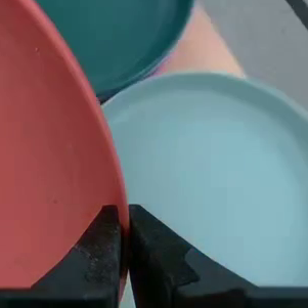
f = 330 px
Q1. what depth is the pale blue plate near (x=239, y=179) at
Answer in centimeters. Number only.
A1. 24.6

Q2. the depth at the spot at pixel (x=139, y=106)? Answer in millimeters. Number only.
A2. 236

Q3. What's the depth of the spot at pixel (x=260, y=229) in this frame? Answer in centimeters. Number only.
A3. 24.2

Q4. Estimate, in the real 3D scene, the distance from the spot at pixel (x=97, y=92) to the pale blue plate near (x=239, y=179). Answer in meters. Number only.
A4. 0.117

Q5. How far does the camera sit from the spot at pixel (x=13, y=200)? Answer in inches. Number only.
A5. 4.9

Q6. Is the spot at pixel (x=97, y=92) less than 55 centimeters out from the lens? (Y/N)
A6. Y

